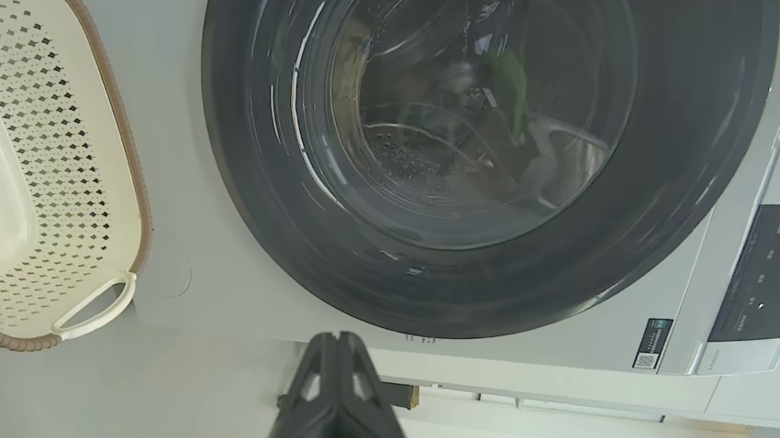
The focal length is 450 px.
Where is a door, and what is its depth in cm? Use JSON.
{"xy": [260, 190], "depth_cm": 46.1}
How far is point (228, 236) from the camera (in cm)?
53.3
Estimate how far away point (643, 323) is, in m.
0.426
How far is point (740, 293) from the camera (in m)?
0.397
